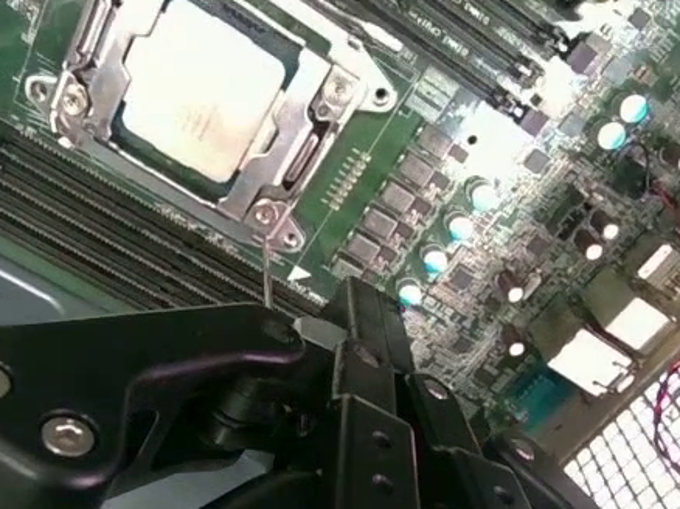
Where, right or left, would the cpu be in a left-right mirrored copy of the picture?
right
If air were blown at the cpu from the photo's middle outward, which way would the cpu be pushed, left or right?
left
If the robot kept only the right half of the image, would the part of the motherboard located at (478, 149) still be visible?
yes
As a diptych made by cutting this image in two, which panel omits the part of the motherboard located at (478, 149), right or left?
left
